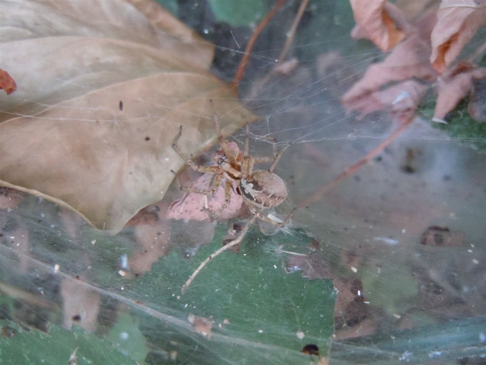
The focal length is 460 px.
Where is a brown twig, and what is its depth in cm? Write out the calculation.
Pixel: (357, 165)
Edges: (302, 205), (412, 120)
Size in the image = √((412 − 302)² + (205 − 120)²) = 139 px
Real size ≈ 3.3 cm
Depth = focal length × real size ÷ size in the image = 460 × 3.3 ÷ 139 = 10.9 cm
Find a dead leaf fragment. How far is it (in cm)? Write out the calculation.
Pixel: (390, 73)
Edges: (348, 108), (427, 52)
Size in the image = √((427 − 348)² + (108 − 52)²) = 97 px
Real size ≈ 2.2 cm
Depth = focal length × real size ÷ size in the image = 460 × 2.2 ÷ 97 = 10.4 cm
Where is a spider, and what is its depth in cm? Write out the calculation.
Pixel: (245, 182)
Edges: (211, 101), (242, 239)
Size in the image = √((242 − 211)² + (239 − 101)²) = 141 px
Real size ≈ 3.1 cm
Depth = focal length × real size ÷ size in the image = 460 × 3.1 ÷ 141 = 10.1 cm
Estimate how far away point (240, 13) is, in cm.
10.3
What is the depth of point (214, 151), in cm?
10.1
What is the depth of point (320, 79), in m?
0.100
